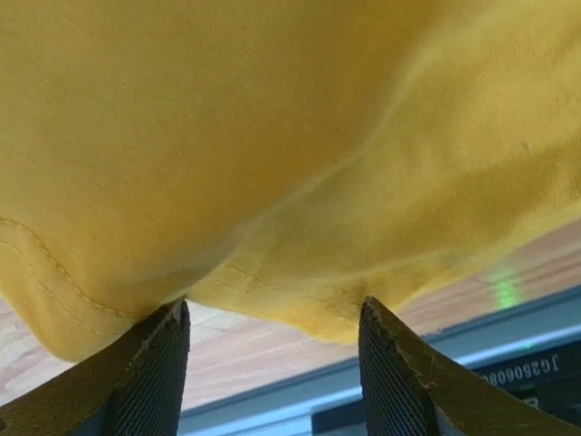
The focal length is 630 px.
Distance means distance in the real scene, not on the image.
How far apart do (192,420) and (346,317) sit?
0.535 ft

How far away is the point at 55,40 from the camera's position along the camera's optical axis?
0.082 meters

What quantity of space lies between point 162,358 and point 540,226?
74mm

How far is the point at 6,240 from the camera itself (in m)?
0.119

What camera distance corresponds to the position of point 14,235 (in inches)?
4.70

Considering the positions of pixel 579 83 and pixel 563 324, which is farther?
pixel 563 324

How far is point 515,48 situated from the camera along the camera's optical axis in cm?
8.8

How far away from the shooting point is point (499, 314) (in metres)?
0.183

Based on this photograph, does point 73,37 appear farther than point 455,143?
No

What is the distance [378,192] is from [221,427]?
0.673 ft

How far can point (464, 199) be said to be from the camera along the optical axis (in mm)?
118

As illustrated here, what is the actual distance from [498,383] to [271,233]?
0.124 metres

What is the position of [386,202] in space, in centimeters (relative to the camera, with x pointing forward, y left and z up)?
(12.0, -1.8, 0.3)

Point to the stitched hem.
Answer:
(84, 296)

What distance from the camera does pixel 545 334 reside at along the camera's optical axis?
7.63 inches

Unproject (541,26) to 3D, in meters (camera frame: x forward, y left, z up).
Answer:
(0.085, -0.033, 0.025)

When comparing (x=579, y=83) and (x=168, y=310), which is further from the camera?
(x=168, y=310)

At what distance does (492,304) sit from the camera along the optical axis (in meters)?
0.171
